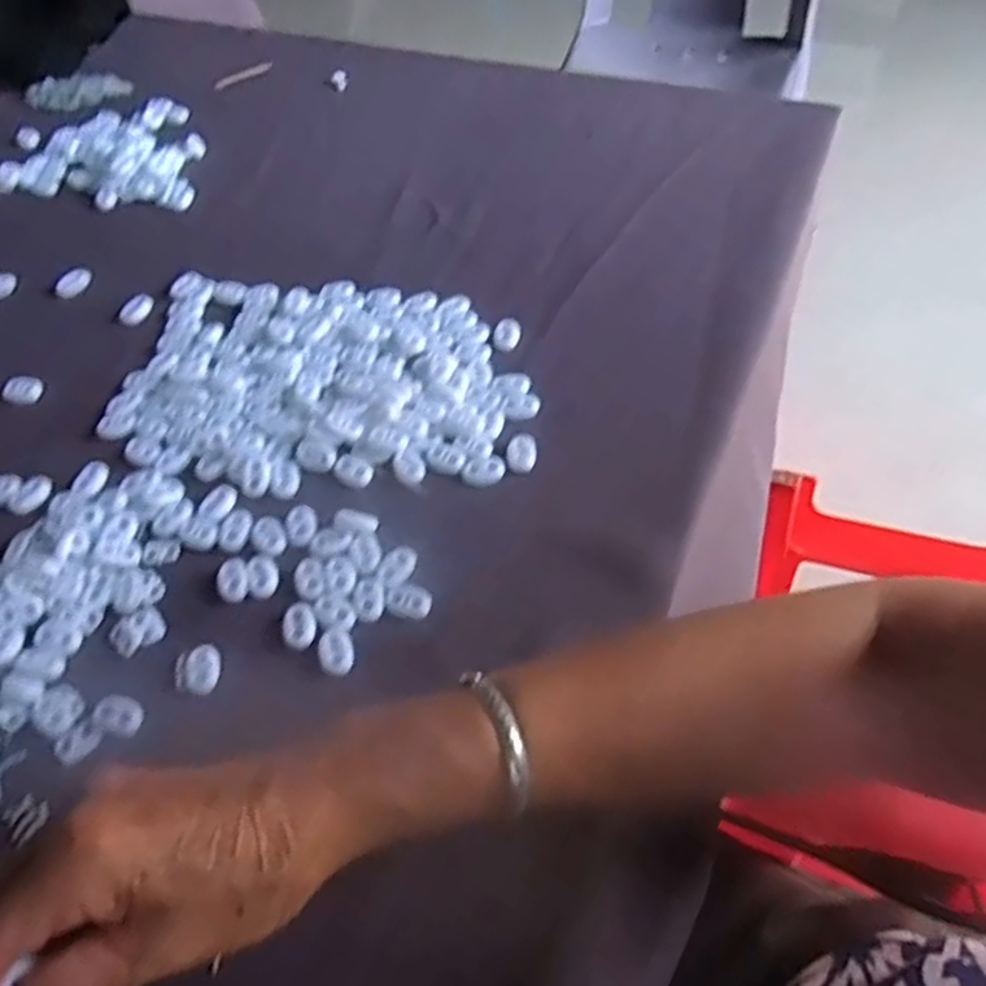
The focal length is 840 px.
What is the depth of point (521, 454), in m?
0.463
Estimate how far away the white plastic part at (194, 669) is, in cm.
39.0
